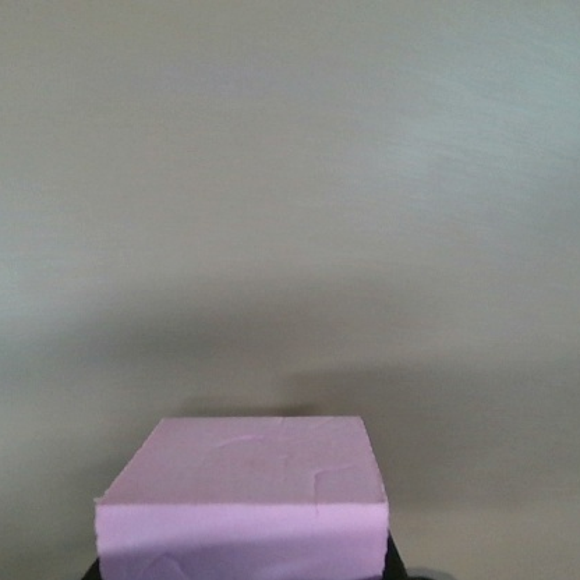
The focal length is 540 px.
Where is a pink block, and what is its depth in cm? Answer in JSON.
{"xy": [241, 529], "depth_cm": 11.2}
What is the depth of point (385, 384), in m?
0.213
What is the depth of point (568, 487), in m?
0.215
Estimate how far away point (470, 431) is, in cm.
21.3
